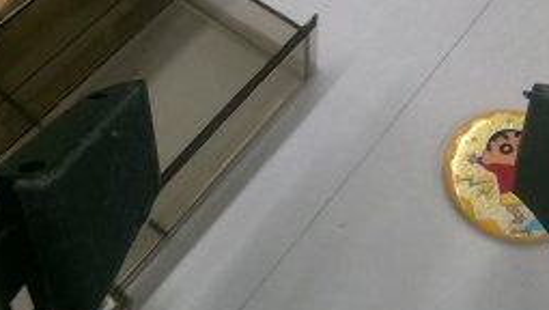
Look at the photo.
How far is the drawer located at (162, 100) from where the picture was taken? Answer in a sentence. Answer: The camera depth at the drawer located at (162, 100) is 6.7 inches.
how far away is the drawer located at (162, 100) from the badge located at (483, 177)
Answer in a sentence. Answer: Between the badge located at (483, 177) and the drawer located at (162, 100), the distance is 4.4 inches.
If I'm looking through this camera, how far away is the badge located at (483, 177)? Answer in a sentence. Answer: The depth of the badge located at (483, 177) is 5.5 inches.
